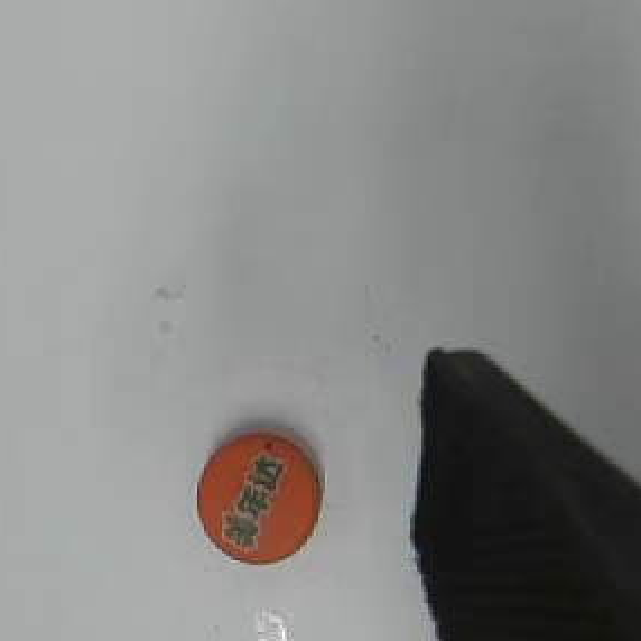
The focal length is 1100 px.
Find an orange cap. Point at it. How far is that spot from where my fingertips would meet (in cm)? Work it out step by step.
Where the fingertips would meet: pixel (180, 439), depth ≈ 12.1 cm
Orange cap: pixel (258, 496), depth ≈ 26.5 cm
Forward = object depth - fingertip depth = 26.5 - 12.1 = 14.4 cm
Right of the fingertips ≈ 1.7 cm
Down from the fingertips ≈ 4.4 cm
Distance = √(forward² + right² + down²) = √(14.4² + 1.7² + 4.4²) = 15.2 cm
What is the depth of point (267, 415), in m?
0.27
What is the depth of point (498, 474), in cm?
9.5
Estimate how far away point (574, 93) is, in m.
0.27
